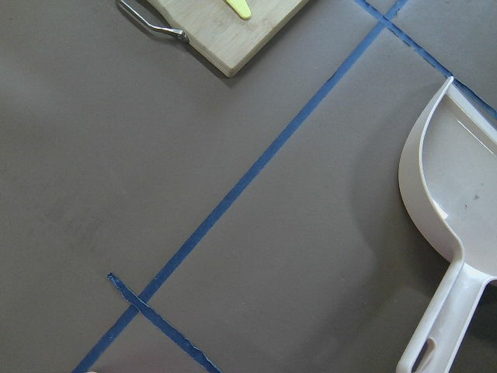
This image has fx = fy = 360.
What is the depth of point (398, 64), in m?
0.402
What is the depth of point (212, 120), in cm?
36.4
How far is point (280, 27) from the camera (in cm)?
38.9
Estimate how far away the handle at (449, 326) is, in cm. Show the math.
Real size ≈ 3.2 cm
Endpoints: (424, 314), (463, 334)
Size in the image = √((463 − 424)² + (334 − 314)²) = 44 px
Distance = focal length × real size / size in the image = 360 × 3.2 / 44 = 26.2 cm
